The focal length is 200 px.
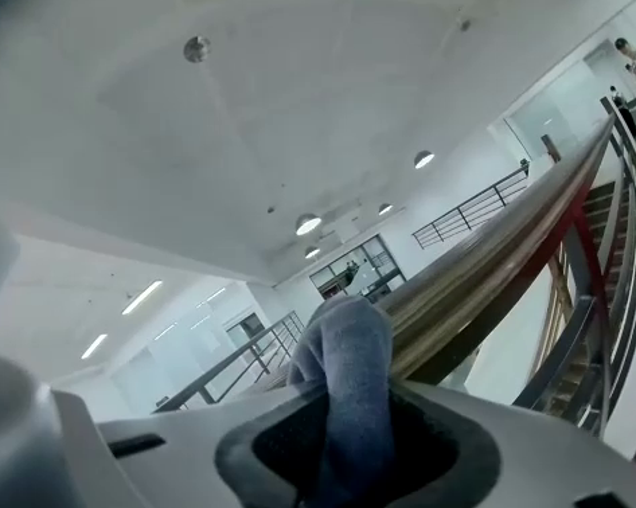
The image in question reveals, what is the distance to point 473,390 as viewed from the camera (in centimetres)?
151.0

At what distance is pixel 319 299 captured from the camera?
8.25m

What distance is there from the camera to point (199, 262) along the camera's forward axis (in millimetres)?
2593

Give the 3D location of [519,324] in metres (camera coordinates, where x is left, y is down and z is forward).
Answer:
(-2.373, 0.786, 1.597)

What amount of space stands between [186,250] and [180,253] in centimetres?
15.4

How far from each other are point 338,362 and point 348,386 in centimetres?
1.4

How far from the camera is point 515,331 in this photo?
158.3cm

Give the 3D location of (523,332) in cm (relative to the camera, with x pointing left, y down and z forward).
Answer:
(-244.8, 89.3, 156.4)

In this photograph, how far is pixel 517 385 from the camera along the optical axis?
4.644ft

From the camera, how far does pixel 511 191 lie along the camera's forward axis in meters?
3.74

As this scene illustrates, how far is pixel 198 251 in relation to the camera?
8.655 feet

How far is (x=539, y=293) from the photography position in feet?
5.47

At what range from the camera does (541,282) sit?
1.71 m

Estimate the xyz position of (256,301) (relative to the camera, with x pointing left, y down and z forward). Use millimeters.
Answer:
(1566, 1159, 4978)
